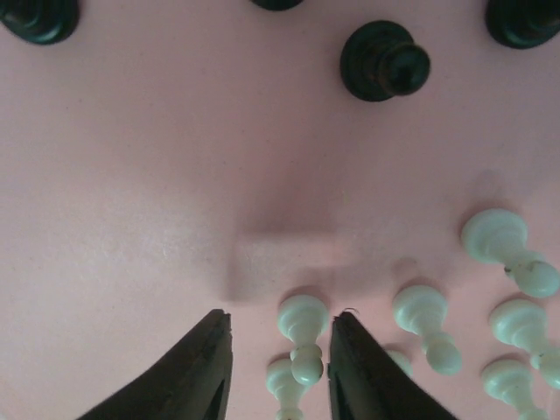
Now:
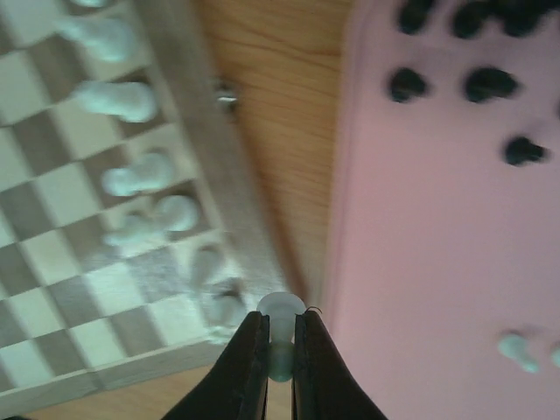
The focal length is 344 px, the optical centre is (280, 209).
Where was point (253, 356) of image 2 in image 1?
on the gripper
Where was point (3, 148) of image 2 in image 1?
out of view
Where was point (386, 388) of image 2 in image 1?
out of view
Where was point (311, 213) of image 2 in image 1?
out of view
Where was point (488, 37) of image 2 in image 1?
out of view
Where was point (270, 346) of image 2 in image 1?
on the gripper
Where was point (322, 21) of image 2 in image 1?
out of view
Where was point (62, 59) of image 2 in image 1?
out of view
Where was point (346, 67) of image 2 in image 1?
out of view
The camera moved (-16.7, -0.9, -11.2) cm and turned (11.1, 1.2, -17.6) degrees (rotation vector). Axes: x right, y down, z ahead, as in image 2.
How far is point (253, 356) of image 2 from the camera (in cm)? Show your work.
In image 1: it moves with the camera, so can't triangulate
Depth ≈ 6.5 cm
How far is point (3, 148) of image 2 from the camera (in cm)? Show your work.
In image 1: out of view, so can't triangulate
Depth ≈ 18.8 cm
